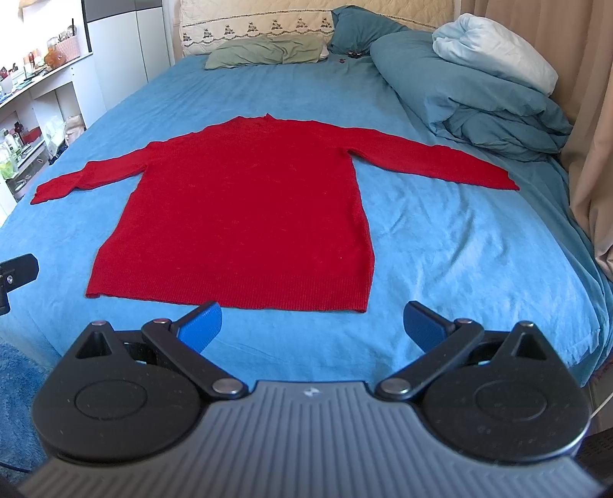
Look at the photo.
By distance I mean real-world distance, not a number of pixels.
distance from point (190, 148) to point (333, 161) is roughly 0.332 m
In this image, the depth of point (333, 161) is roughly 0.530 m.
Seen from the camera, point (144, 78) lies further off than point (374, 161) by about 0.850 m.
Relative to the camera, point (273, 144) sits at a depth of 0.588 m.
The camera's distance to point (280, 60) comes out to 1.169 m.
